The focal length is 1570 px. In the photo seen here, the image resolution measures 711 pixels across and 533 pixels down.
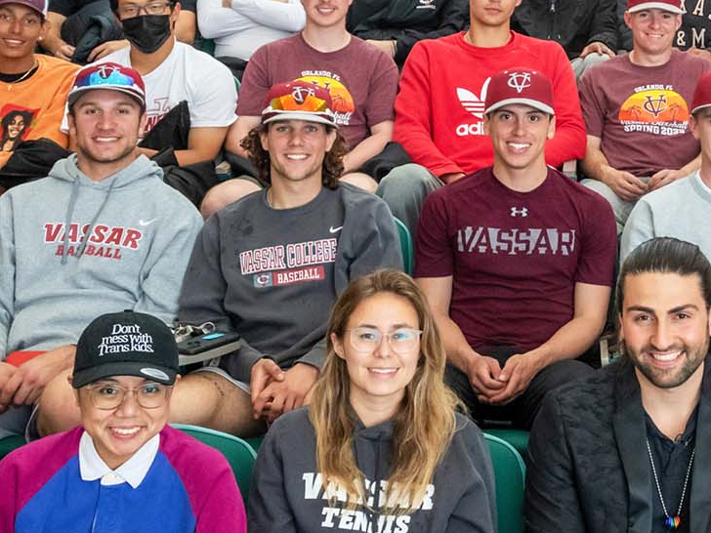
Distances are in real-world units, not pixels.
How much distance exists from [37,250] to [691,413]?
5.83 feet

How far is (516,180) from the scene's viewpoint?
3.76 metres

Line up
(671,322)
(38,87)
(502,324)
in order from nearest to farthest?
(671,322)
(502,324)
(38,87)

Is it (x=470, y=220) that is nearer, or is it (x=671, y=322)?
(x=671, y=322)

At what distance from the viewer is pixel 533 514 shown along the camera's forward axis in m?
2.61

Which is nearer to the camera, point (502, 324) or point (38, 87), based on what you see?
point (502, 324)

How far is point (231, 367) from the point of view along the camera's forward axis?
3.58 m

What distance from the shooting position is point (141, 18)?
4.72m

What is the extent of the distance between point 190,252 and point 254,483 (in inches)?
48.5

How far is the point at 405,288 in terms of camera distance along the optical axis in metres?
2.70

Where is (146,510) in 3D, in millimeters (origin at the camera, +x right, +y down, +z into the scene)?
(-329, 391, 2576)

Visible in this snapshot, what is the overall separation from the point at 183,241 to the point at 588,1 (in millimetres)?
2255

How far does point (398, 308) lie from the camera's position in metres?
2.66

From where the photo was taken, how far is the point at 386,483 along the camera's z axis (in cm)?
260

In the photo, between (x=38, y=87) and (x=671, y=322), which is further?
(x=38, y=87)

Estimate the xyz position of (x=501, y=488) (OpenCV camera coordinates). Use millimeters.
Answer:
(266, 405, 2847)

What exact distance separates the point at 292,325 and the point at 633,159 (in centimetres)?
135

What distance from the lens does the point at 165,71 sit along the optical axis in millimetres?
4816

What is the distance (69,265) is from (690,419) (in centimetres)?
170

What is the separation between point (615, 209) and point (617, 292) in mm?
495

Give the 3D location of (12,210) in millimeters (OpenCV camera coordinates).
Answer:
(-789, -127, 3853)

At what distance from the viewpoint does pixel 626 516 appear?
254 centimetres

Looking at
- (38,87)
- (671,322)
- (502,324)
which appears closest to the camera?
(671,322)
